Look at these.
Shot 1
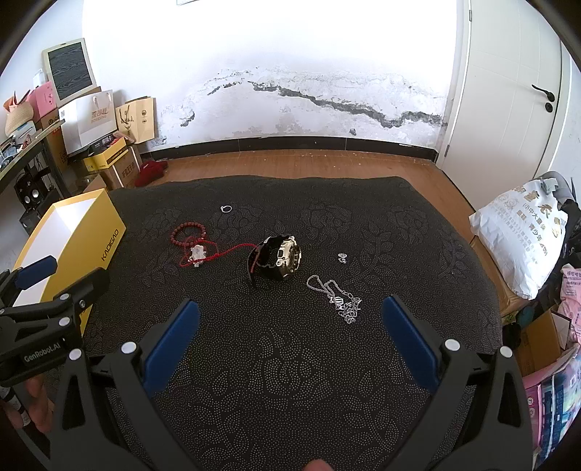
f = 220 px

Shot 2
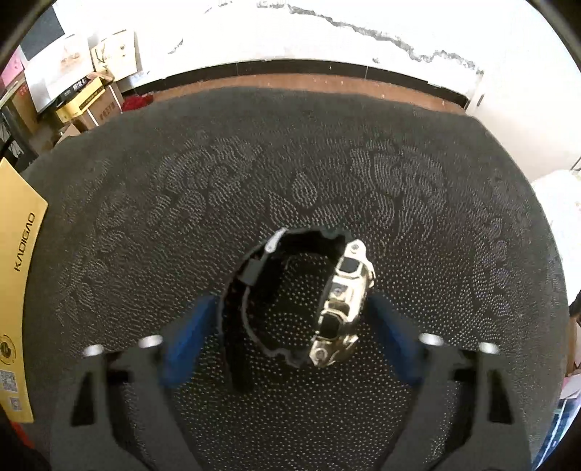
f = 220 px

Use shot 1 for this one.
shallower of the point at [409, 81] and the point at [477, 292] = point at [477, 292]
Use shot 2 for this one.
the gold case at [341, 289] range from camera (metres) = 0.076
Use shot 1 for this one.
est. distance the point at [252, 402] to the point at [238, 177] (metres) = 0.448
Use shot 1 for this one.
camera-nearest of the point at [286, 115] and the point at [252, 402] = point at [252, 402]
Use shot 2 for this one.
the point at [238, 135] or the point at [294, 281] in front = point at [294, 281]
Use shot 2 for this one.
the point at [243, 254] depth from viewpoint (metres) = 0.130
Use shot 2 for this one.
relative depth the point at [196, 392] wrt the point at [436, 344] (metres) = 0.031
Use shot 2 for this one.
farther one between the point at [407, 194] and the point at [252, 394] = point at [407, 194]
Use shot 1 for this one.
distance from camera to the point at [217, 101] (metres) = 1.277
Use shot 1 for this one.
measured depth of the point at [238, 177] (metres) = 0.492
